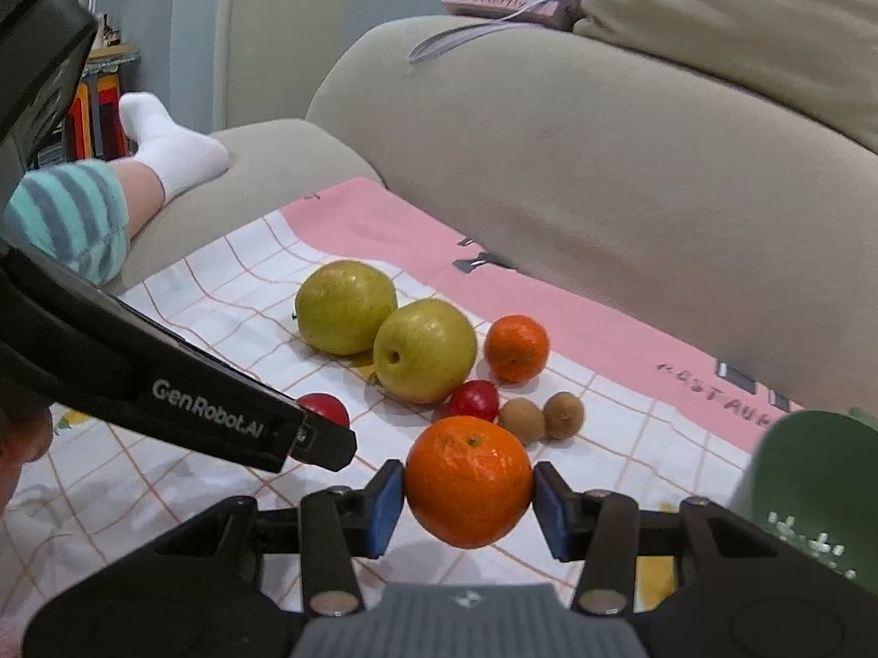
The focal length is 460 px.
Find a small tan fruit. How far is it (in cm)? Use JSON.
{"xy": [522, 418], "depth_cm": 25.4}
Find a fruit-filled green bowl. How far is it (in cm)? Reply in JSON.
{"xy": [828, 484], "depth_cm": 20.8}
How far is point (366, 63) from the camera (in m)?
0.54
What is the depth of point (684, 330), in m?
0.40
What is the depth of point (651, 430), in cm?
28.6
